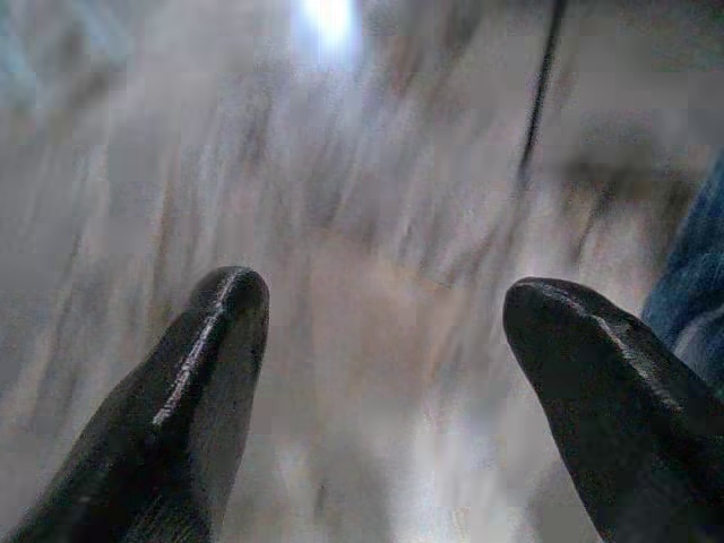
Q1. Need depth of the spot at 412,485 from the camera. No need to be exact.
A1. 68 centimetres.

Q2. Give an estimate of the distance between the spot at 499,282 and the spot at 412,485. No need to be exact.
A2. 39 centimetres.

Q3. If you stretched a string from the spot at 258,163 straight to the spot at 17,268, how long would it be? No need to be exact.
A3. 53 centimetres.

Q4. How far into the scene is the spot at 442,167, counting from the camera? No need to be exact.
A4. 100 centimetres.

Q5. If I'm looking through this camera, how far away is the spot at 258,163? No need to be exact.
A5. 104 centimetres.

